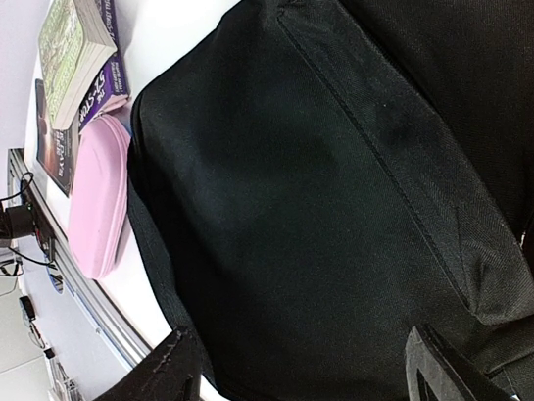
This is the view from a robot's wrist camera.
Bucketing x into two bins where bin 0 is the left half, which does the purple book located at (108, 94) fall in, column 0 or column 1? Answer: Column 0.
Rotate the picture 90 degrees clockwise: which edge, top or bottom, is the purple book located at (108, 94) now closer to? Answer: Top.
